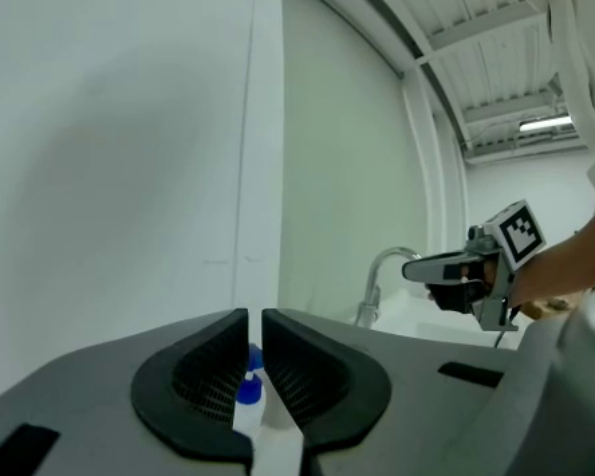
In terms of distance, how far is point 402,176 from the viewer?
1288 millimetres

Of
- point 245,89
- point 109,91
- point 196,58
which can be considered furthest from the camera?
point 245,89

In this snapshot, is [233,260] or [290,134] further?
[290,134]

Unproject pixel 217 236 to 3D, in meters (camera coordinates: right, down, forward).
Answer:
(-0.127, 0.000, 0.307)

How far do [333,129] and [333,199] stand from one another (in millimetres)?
292

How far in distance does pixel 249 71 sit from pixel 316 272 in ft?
1.979

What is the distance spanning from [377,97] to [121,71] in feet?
4.540

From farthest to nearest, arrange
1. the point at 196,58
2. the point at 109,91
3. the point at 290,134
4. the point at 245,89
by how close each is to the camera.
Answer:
the point at 290,134
the point at 245,89
the point at 196,58
the point at 109,91

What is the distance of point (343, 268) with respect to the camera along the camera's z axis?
0.796 metres

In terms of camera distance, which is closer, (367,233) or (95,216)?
(95,216)

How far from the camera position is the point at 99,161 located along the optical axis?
0.577ft

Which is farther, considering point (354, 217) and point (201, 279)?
point (354, 217)

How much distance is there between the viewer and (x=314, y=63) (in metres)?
0.698

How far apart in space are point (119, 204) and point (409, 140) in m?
1.875

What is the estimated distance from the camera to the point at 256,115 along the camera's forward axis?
1.125 ft

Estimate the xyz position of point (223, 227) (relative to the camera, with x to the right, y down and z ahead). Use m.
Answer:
(-0.120, -0.016, 0.313)

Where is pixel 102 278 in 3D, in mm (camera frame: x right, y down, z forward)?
(-255, 65, 193)

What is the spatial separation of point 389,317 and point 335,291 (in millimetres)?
219

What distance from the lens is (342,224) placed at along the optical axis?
0.784 m

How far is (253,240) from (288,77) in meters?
0.633

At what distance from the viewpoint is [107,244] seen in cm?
19.6

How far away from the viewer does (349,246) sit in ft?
2.682

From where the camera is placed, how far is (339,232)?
77.4 centimetres
